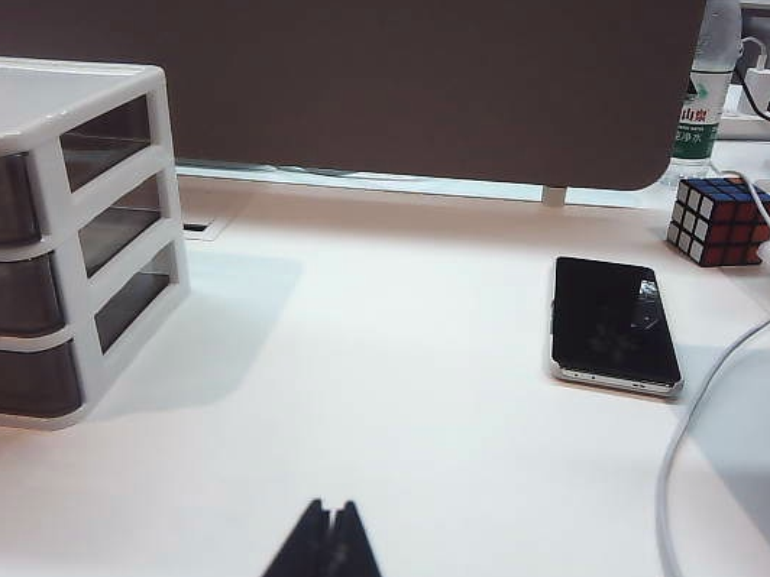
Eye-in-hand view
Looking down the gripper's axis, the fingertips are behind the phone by 12.1 in.
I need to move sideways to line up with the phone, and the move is 5.9 in right.
